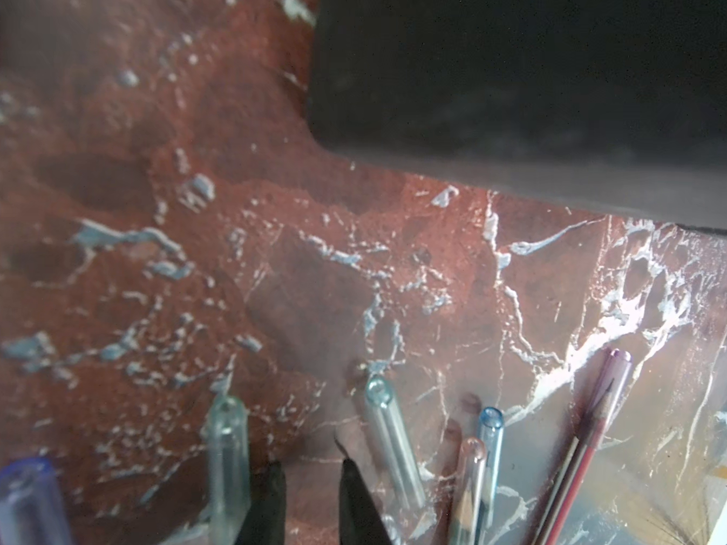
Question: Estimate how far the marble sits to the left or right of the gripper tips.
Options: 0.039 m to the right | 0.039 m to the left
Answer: 0.039 m to the left

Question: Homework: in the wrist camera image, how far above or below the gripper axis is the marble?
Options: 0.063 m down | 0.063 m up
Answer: 0.063 m up

